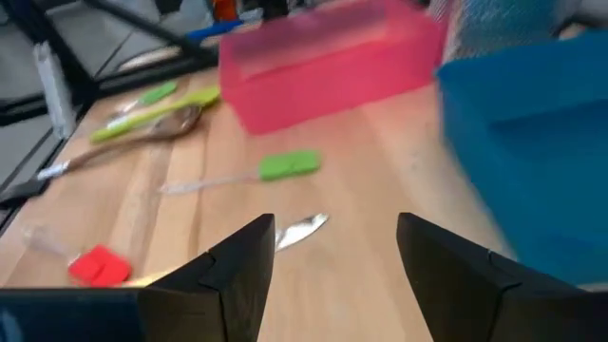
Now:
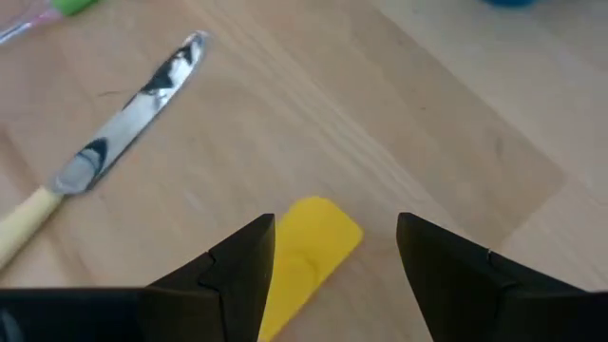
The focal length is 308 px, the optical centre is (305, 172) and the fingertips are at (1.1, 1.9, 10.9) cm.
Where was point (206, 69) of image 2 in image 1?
[318, 237]
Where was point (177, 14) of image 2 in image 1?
[314, 199]
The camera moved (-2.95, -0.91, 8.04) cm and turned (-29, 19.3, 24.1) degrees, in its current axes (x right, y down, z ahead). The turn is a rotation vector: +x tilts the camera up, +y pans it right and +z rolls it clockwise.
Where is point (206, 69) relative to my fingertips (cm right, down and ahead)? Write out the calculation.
In image 1: (318, 237)
Lens distortion: small
With the camera's turn undone = (318, 237) rotated by (29, -19.3, -24.1) degrees = (204, 92)
Disparity in y = 92 - 69 = 23 px
Pixels from centre = 92 - 172 = -80 px
Depth = (focal length * move down - pixels from centre * move ahead) / disparity = (308 * (-0.91) - (-80) * 8.04) / 23 = (-280.28 - (-643.2)) / 23 = 362.92 / 23 = 15.8 cm
Right of the camera = (x - centre x) * depth / focal length = (206 - 305) * 15.8 / 308 = -5.1 cm
Down from the camera = (y - centre y) * depth / focal length = (69 - 172) * 15.8 / 308 = -5.3 cm
From the fingertips = (right, down, depth) - fingertips = (-5.1, -5.3, 15.8) - (1.1, 1.9, 10.9) = (-6.2, -7.2, 4.9) cm
Between the fingers? no
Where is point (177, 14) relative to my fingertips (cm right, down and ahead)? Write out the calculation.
In image 1: (314, 199)
Lens distortion: small
With the camera's turn undone = (314, 199) rotated by (29, -19.3, -24.1) degrees = (179, 53)
Disparity in y = 53 - 14 = 39 px
Pixels from centre = 53 - 172 = -119 px
Depth = (focal length * move down - pixels from centre * move ahead) / disparity = (308 * (-0.91) - (-119) * 8.04) / 39 = (-280.28 - (-956.76)) / 39 = 676.48 / 39 = 17.3 cm
Right of the camera = (x - centre x) * depth / focal length = (177 - 305) * 17.3 / 308 = -7.2 cm
Down from the camera = (y - centre y) * depth / focal length = (14 - 172) * 17.3 / 308 = -8.9 cm
From the fingertips = (right, down, depth) - fingertips = (-7.2, -8.9, 17.3) - (1.1, 1.9, 10.9) = (-8.3, -10.8, 6.4) cm
Between the fingers? no
